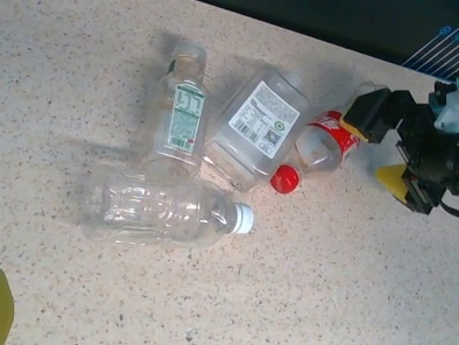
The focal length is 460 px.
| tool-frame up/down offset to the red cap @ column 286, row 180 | Down by 7.8in. |
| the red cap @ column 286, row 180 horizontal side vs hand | Right. |
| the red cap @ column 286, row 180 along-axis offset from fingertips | 13.5in. |
